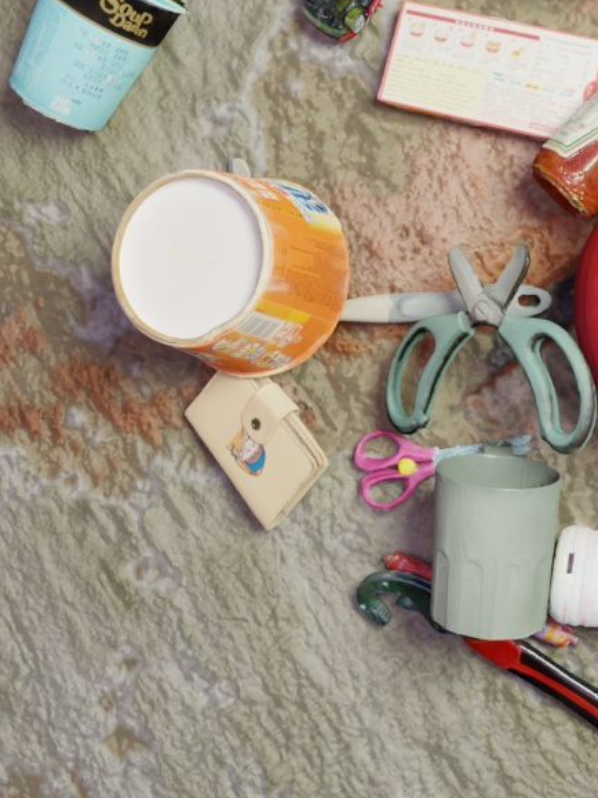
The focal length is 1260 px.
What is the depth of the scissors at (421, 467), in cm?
92.9
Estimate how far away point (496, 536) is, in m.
0.818
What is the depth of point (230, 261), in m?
0.833
